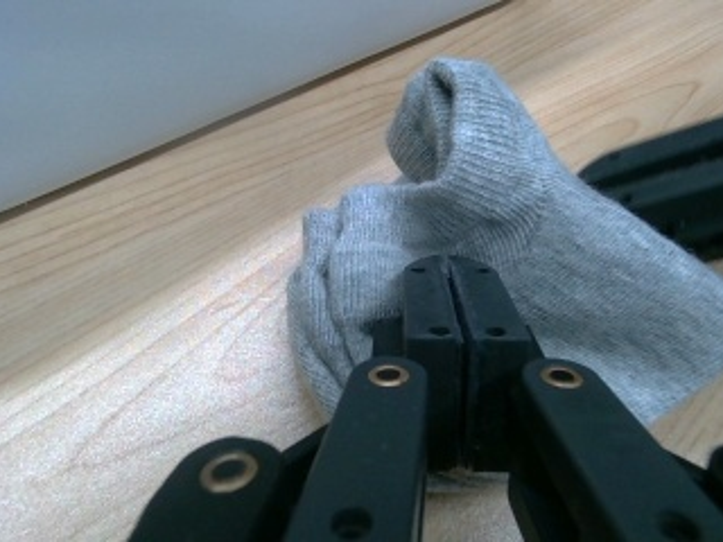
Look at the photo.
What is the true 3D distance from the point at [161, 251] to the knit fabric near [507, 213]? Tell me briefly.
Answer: Close to 9.0 cm.
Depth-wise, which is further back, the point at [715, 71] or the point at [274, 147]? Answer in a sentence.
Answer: The point at [715, 71] is deeper.
